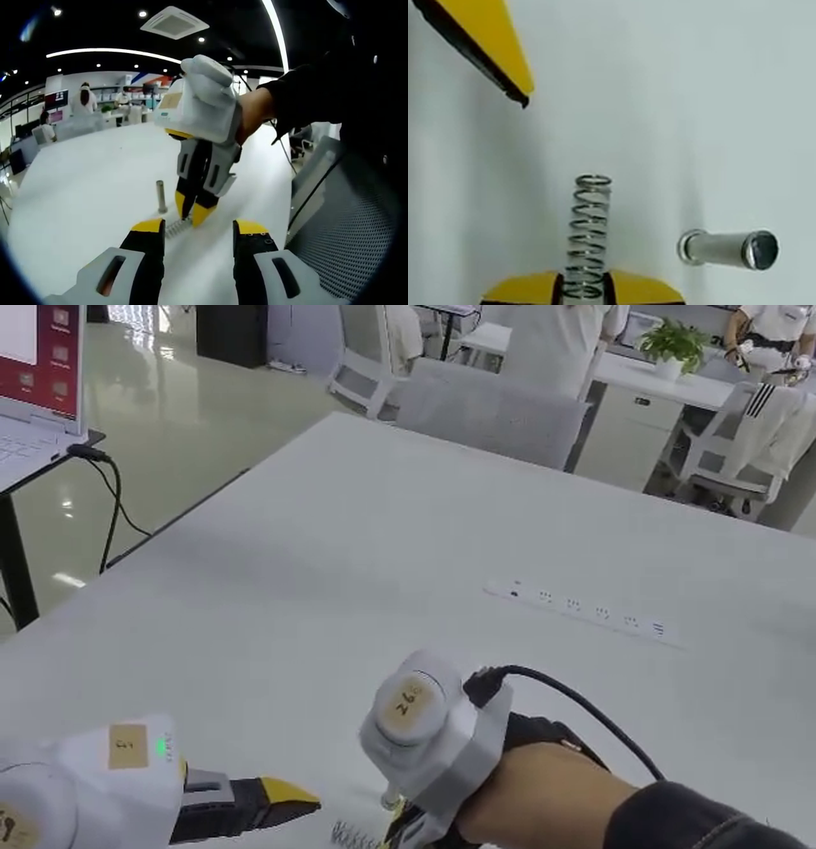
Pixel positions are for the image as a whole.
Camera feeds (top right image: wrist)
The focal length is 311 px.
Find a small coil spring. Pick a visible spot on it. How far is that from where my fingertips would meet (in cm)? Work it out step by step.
Where the fingertips would meet: at (579, 282), depth: about 12.5 cm
Small coil spring: at (590, 224), depth: about 12.3 cm
Ahead = object depth - fingertip depth = 12.3 - 12.5 = -0.2 cm
Right of the fingertips: about 0.4 cm
Down from the fingertips: about -2.8 cm
Straight-line distance = sqrt(ahead^2 + right^2 + down^2) = sqrt((-0.2)^2 + 0.4^2 + (-2.8)^2) = 2.8 cm
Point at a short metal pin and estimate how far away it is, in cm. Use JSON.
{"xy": [728, 248], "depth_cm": 8.2}
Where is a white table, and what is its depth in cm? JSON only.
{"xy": [780, 57], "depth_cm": 15.5}
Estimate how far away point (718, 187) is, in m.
0.133
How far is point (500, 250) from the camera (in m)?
0.128
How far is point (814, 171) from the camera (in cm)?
13.2
